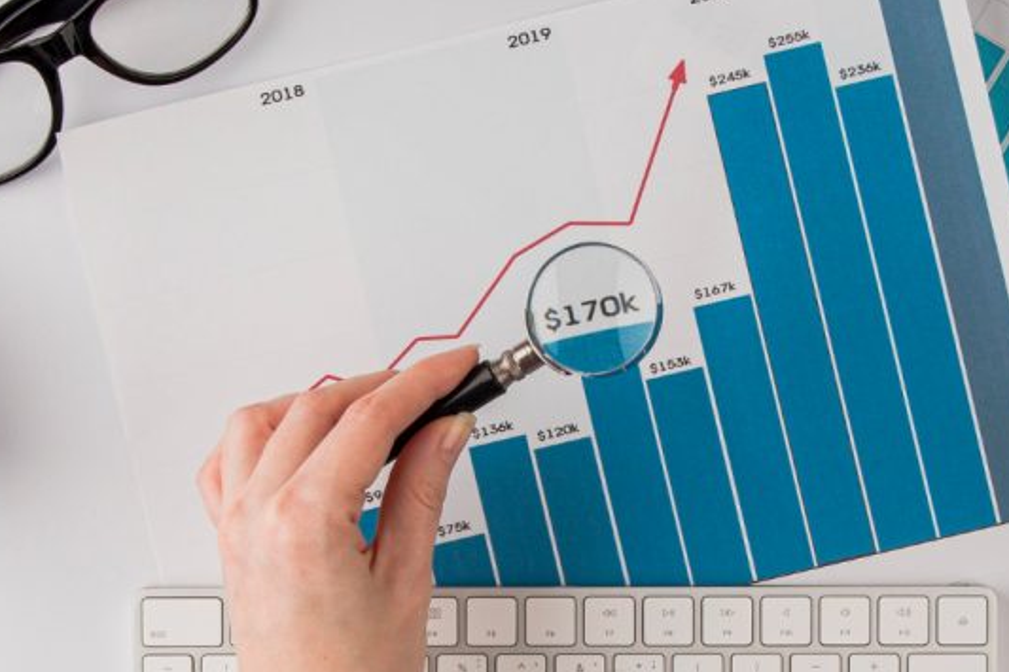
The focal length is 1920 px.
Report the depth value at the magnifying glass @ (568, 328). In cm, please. 58.8cm
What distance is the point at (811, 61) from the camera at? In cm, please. 63.5cm
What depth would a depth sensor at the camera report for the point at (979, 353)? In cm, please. 63.6cm
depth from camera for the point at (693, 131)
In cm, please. 63.4cm
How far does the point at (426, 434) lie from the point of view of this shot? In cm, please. 57.0cm
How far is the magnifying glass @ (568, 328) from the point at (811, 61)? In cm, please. 13.2cm
